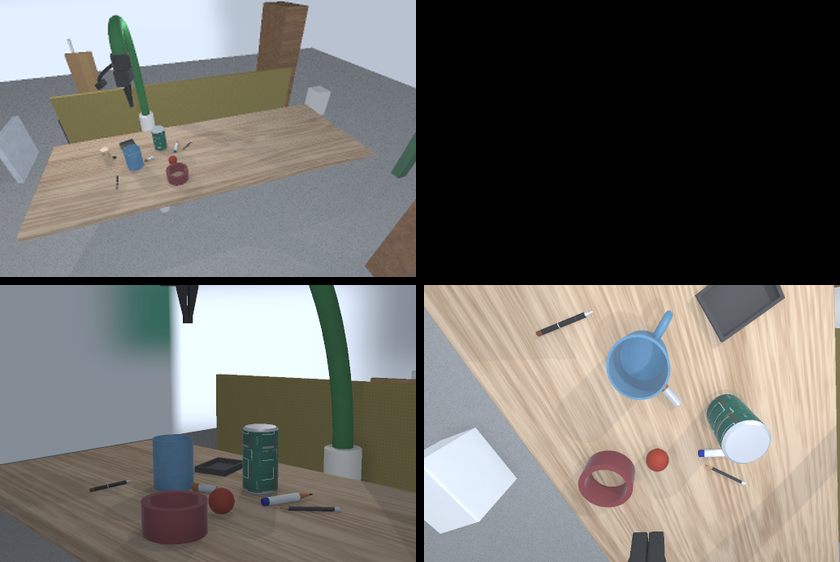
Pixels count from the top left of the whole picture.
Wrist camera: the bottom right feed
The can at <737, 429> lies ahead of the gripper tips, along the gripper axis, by 18.9 centimeters.
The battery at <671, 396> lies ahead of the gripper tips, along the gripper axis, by 29.6 centimeters.
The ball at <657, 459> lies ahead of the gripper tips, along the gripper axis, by 27.0 centimeters.
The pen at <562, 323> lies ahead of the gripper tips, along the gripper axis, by 30.2 centimeters.
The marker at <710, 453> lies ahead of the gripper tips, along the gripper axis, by 29.7 centimeters.
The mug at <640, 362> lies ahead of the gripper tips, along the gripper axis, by 30.6 centimeters.
